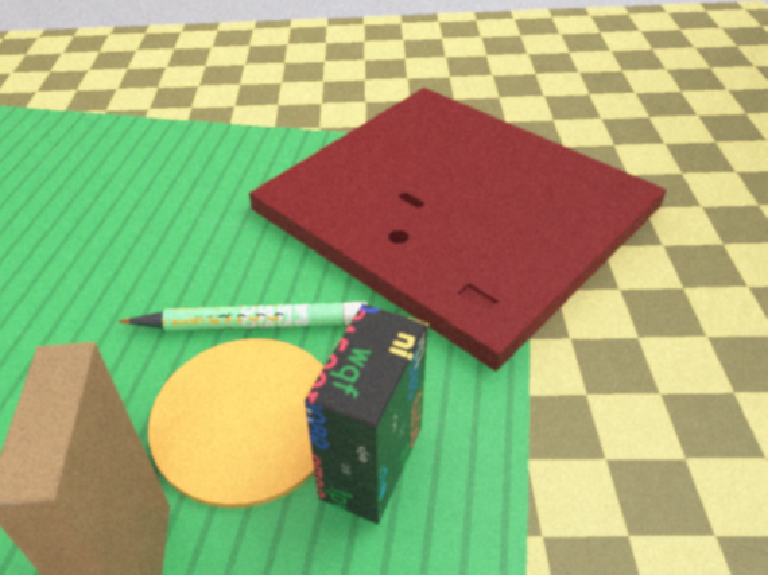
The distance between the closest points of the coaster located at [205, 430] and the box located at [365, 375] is 5 mm.
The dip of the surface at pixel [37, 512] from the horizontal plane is 90°.
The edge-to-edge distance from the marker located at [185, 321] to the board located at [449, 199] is 15 mm.
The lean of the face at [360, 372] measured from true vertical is 90°.
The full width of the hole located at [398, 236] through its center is 12 mm.
